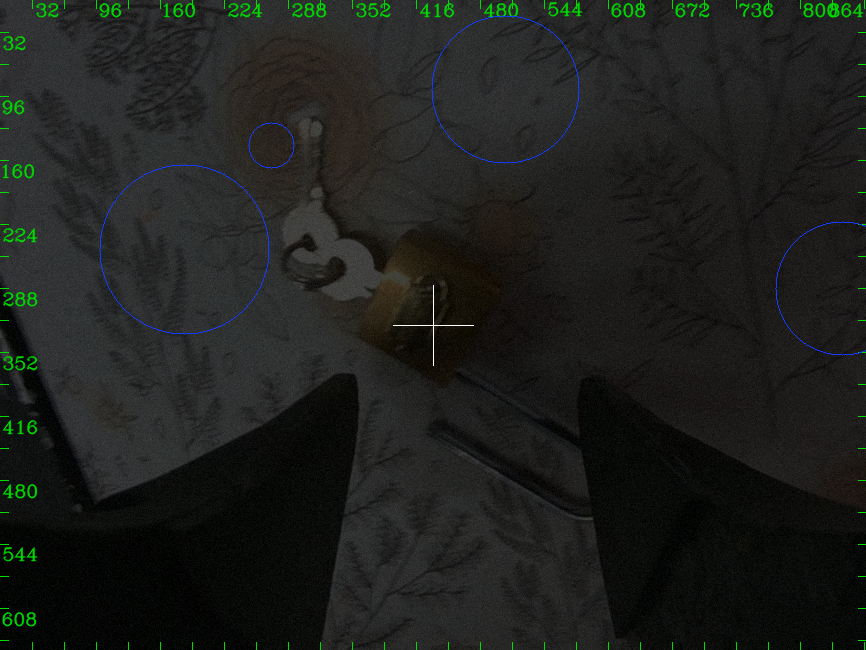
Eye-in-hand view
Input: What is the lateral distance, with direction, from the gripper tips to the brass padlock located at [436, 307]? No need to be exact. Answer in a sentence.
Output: The side-to-side move that centers the gripper on the brass padlock located at [436, 307] is 7 millimeters to the left.
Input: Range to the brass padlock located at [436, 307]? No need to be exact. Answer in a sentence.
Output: The distance from the camera to the brass padlock located at [436, 307] is 141 millimeters.
